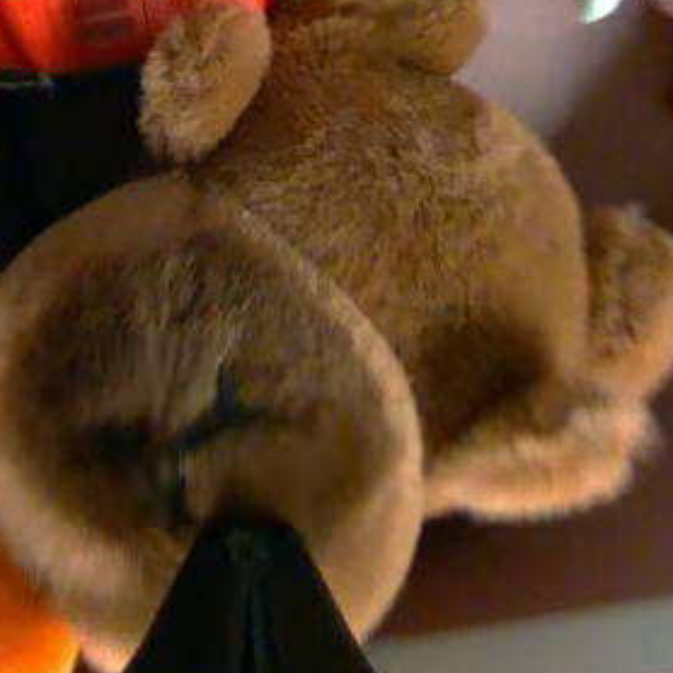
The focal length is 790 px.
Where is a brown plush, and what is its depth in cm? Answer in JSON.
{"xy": [359, 265], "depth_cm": 10.6}
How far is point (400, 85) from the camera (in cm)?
11.6
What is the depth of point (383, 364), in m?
0.10
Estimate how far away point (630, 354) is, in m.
0.12
